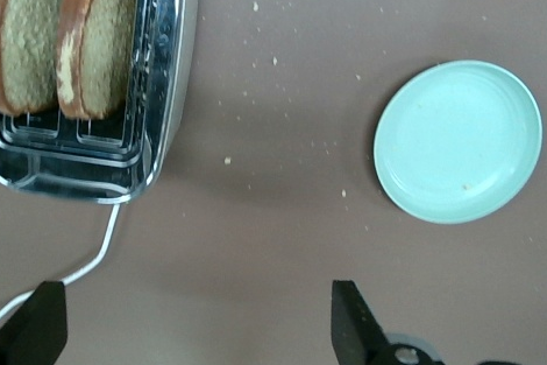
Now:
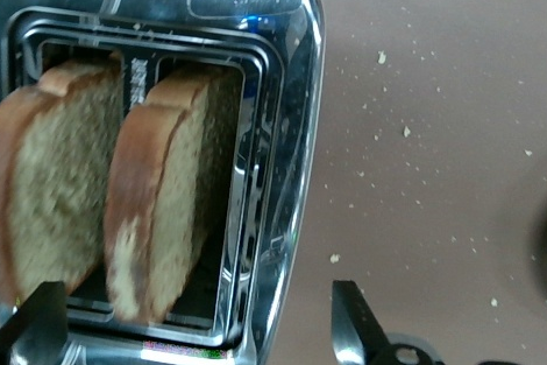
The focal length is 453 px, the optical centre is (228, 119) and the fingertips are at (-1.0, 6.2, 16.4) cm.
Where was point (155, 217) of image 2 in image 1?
[84, 35]
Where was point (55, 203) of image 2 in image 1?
[24, 43]
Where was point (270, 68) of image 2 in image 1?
out of view
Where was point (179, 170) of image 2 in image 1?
[100, 21]
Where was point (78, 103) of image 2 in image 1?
out of view
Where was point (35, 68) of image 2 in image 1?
out of view
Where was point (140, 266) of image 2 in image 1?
[75, 61]
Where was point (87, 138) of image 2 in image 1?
[46, 12]
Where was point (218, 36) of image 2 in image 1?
out of view
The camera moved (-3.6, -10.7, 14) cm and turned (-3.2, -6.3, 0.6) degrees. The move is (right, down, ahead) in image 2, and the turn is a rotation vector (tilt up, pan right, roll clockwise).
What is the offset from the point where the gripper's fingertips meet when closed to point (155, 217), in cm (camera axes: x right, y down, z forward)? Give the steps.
Same point in image 1: (84, 35)
Lens distortion: small
Corrected for the turn = (84, 35) rotated by (3.2, 6.3, -0.6) degrees = (135, 13)
Parallax in y = 13 - 217 = -204 px
Pixels from centre = 13 - 119 = -106 px
Depth = (focal length * move down - pixels from centre * move ahead) / parallax = (453 * (-10.7) - (-106) * 14) / (-204) = (-4847.1 - (-1484)) / (-204) = -3363.1 / (-204) = 16.5 cm
Right of the camera = (x - centre x) * depth / focal length = (155 - 228) * 16.5 / 453 = -2.7 cm
Down from the camera = (y - centre y) * depth / focal length = (217 - 119) * 16.5 / 453 = 3.6 cm
Offset = (right, down, depth) - fingertips = (-2.7, 3.6, 16.5) - (-1.0, 6.2, 16.4) = (-1.7, -2.6, 0.1) cm
If I closed now, would that point be between the fingertips? no
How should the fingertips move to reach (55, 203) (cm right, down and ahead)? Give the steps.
Same point in image 1: (24, 43)
Lens distortion: small
Corrected for the turn = (24, 43) rotated by (3.2, 6.3, -0.6) degrees = (79, 22)
Parallax in y = 22 - 203 = -181 px
Pixels from centre = 22 - 119 = -97 px
Depth = (focal length * move down - pixels from centre * move ahead) / parallax = (453 * (-10.7) - (-97) * 14) / (-181) = (-4847.1 - (-1358)) / (-181) = -3489.1 / (-181) = 19.3 cm
Right of the camera = (x - centre x) * depth / focal length = (55 - 228) * 19.3 / 453 = -7.4 cm
Down from the camera = (y - centre y) * depth / focal length = (203 - 119) * 19.3 / 453 = 3.6 cm
Offset = (right, down, depth) - fingertips = (-7.4, 3.6, 19.3) - (-1.0, 6.2, 16.4) = (-6.4, -2.6, 2.9) cm
If I closed now, would that point be between the fingertips? no
